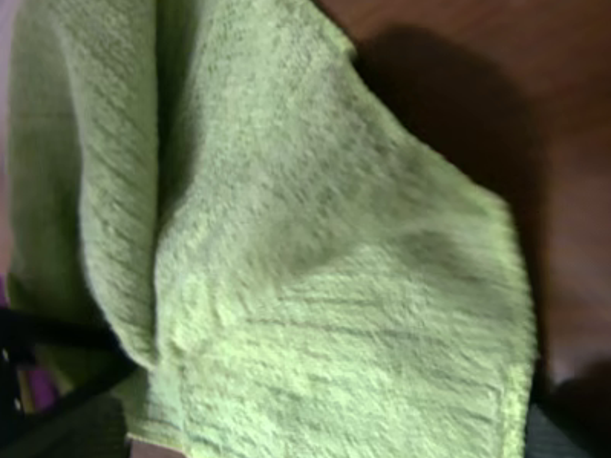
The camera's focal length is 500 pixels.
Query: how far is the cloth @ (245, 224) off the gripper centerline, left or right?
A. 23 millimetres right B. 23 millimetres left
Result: B. 23 millimetres left
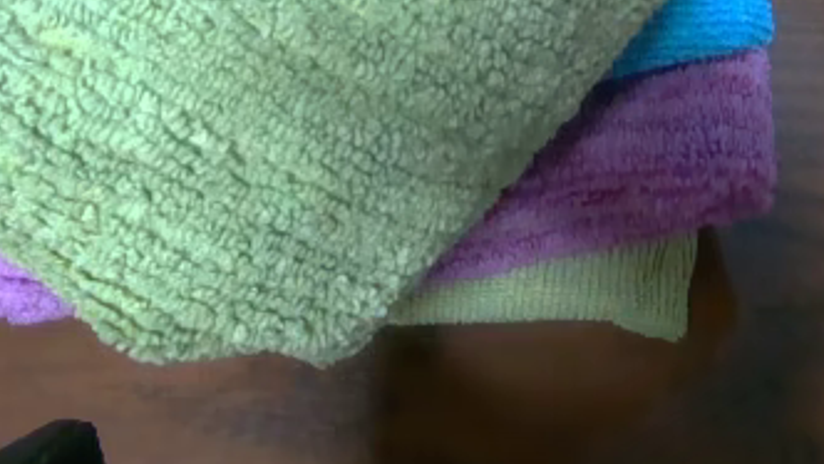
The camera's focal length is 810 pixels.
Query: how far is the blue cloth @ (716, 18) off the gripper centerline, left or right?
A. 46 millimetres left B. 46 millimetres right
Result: B. 46 millimetres right
